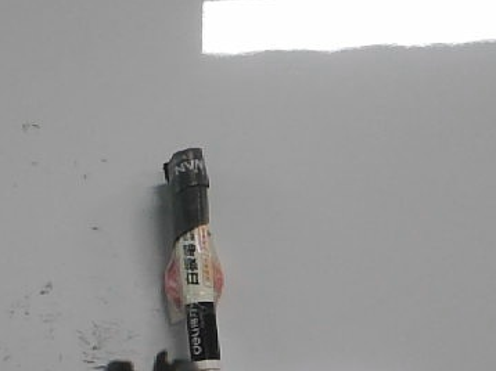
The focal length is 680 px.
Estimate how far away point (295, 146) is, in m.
0.375
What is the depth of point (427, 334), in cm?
35.0
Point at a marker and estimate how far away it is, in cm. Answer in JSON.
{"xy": [196, 278], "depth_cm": 33.0}
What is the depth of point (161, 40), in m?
0.389
